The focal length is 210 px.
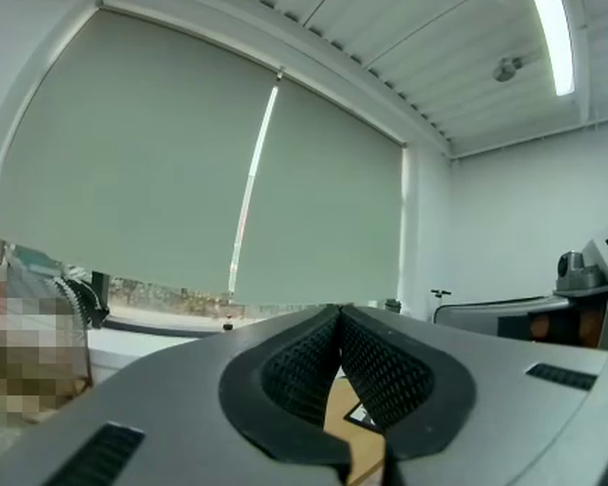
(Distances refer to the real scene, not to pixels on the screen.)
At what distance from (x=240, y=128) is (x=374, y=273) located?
185.7cm

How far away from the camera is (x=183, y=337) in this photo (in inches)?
54.36

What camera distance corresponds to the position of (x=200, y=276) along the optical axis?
54.03 inches

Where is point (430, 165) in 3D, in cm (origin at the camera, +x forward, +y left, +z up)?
(242.4, -172.7, 104.2)

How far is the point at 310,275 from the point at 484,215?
2690 millimetres

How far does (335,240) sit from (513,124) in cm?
298.1

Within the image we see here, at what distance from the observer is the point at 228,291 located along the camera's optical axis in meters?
1.464

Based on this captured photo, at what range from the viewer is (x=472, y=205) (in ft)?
8.316

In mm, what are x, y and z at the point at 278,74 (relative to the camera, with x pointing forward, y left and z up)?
(1509, 280, 1470)

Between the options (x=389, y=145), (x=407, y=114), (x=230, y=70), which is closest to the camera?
(x=230, y=70)

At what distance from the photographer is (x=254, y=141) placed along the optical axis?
1.482 metres

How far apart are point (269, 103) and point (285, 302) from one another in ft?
5.330

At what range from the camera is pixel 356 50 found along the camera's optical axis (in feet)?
4.700

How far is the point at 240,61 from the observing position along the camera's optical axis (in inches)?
52.82

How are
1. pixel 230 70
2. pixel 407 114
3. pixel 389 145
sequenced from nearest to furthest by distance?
pixel 230 70, pixel 407 114, pixel 389 145

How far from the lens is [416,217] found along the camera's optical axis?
7.495 feet

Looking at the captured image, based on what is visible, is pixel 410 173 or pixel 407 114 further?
pixel 410 173

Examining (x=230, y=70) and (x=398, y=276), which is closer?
(x=230, y=70)

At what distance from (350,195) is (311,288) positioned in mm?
947

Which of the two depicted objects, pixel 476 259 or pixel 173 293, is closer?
pixel 173 293

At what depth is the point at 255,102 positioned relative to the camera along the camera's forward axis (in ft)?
4.761

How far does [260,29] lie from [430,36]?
1.485 metres

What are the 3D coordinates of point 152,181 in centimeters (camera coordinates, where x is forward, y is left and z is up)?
(118.4, 97.1, 34.9)
